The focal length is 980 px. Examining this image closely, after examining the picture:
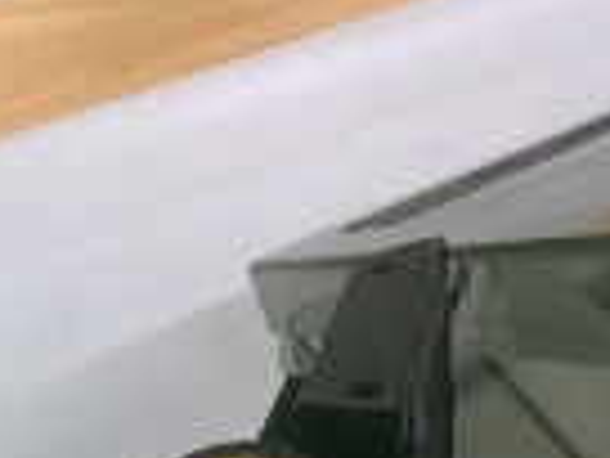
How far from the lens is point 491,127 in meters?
0.278

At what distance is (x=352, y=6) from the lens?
0.360 metres

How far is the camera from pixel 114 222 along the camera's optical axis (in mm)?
251

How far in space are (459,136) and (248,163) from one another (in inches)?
2.30

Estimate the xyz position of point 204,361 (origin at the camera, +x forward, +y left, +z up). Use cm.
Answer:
(22.1, 2.1, -2.9)

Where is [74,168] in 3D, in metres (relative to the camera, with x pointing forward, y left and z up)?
(0.265, 0.056, 0.015)

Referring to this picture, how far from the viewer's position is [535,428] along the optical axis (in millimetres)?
202

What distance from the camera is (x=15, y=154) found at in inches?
10.57

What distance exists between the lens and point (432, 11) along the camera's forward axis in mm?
318

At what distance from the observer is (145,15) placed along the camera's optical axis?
1.160ft

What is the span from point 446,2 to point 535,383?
0.520 feet

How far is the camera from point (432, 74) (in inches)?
11.64

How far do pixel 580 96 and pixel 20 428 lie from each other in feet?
0.590

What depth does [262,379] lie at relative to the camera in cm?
21.7

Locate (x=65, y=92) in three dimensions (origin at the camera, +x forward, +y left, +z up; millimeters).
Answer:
(324, 71, 41)
